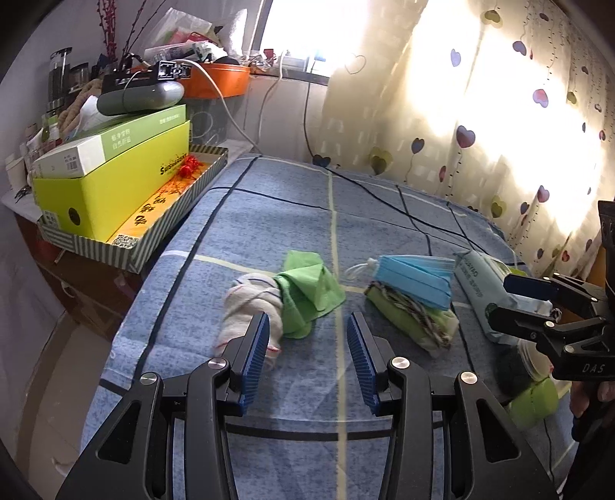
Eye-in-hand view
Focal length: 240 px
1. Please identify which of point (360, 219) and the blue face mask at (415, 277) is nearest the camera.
the blue face mask at (415, 277)
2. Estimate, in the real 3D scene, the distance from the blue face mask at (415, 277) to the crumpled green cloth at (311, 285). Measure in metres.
around 0.099 metres
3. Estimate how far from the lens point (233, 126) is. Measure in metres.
around 0.563 metres
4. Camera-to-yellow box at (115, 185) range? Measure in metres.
around 0.211 metres
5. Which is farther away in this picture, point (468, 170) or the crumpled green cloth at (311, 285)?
point (468, 170)
